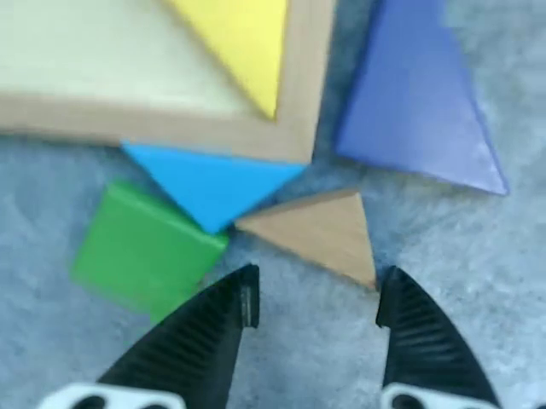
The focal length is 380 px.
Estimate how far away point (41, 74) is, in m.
0.095
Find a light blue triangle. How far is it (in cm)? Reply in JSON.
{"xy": [209, 182], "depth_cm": 10.5}
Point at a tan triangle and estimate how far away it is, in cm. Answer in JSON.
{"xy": [320, 231], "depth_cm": 10.9}
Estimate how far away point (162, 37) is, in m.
0.092
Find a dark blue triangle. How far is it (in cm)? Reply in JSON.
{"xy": [418, 112], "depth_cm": 9.5}
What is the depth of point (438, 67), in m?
0.092
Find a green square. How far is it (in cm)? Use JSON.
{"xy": [146, 250], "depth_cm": 11.6}
